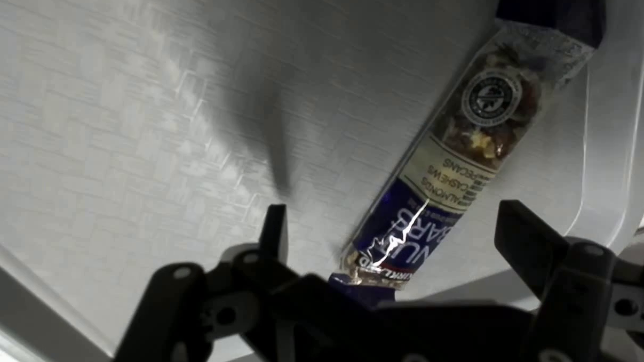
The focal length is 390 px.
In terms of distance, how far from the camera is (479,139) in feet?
0.485

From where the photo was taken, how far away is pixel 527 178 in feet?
0.606

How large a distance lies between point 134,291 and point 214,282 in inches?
4.20

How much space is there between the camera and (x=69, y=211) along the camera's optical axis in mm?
163

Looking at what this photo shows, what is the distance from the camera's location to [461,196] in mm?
159

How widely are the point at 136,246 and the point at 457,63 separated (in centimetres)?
15.8

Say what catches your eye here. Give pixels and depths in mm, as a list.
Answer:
- long nut bar (446, 172): 154 mm

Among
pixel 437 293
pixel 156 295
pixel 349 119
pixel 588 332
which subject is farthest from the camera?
pixel 437 293

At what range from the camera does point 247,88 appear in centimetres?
14.3

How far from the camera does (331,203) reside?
17.8cm

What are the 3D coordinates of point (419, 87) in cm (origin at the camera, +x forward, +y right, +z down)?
(15.1, 3.8, -3.6)

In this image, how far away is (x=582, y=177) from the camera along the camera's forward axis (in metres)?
0.189

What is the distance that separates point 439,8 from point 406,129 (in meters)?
0.047

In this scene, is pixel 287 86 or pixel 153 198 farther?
pixel 153 198

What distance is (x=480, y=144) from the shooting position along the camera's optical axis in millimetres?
149

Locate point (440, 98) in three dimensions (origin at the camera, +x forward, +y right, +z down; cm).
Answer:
(15.4, 4.7, -3.3)

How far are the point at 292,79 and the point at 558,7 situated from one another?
0.309ft

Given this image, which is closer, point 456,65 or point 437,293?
point 456,65
